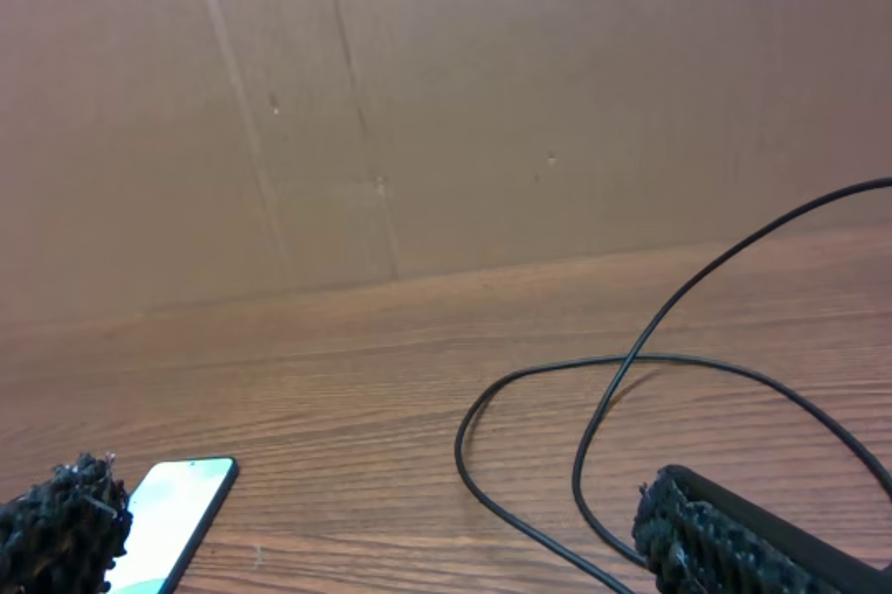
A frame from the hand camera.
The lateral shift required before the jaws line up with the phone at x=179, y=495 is 0.15 m to the left.
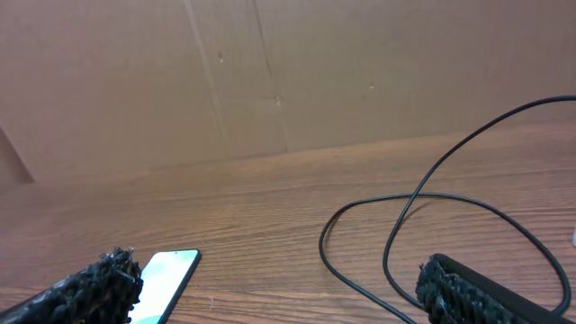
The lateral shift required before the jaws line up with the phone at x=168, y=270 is 0.15 m to the left.
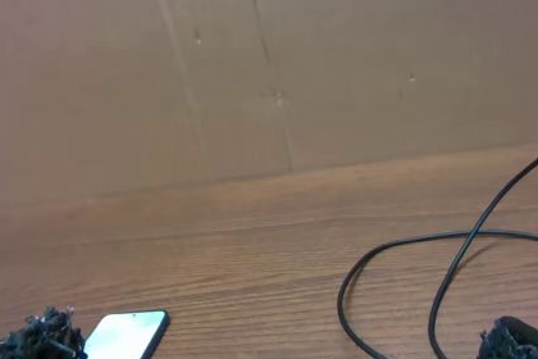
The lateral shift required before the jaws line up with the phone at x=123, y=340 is 0.15 m to the left.
